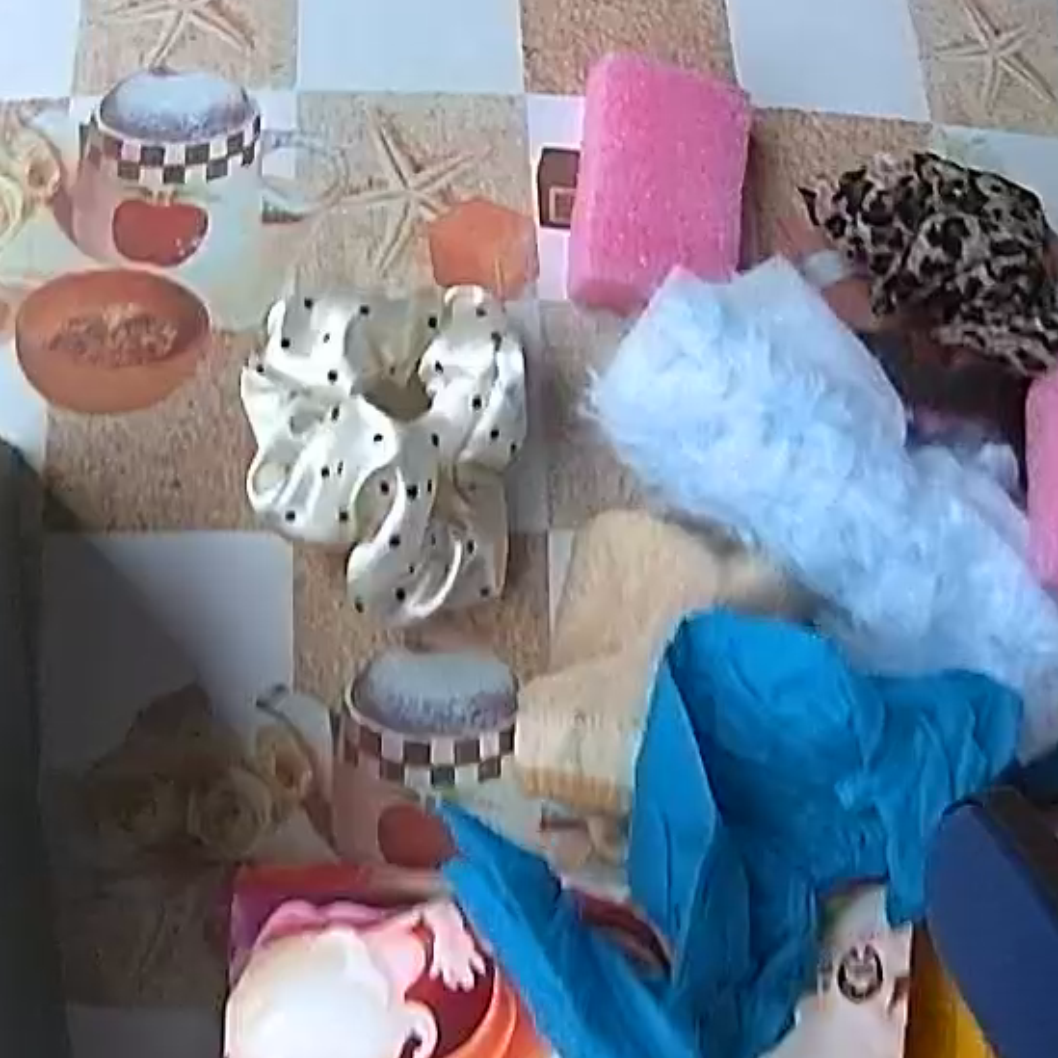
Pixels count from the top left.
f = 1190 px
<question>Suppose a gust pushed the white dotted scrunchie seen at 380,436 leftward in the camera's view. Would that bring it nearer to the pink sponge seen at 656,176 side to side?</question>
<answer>no</answer>
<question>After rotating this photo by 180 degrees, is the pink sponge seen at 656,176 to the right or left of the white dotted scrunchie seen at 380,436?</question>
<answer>left</answer>
